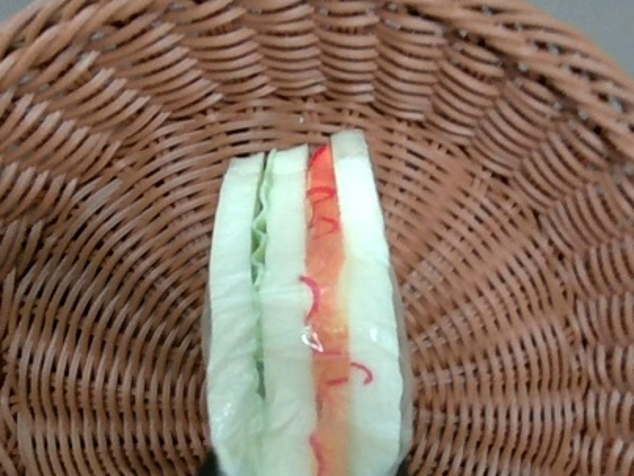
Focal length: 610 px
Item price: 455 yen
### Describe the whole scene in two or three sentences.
A sandwich in shiny clear wrapping is seen from above against the inside of a brown wicker basket. It has pale bread slices with a frilly green layer on one side and an orange-red layer on the other. Small dark shapes show at the bottom edge of the photo, beside the sandwich.

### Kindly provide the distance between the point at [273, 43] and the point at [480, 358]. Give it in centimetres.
Close to 13.2 centimetres.

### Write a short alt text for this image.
Wrapped sandwich above a wicker basket

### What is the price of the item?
455 yen

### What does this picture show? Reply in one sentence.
A sandwich with white bread and green and orange-red layers, in a clear wrapper, is held over a brown woven basket.

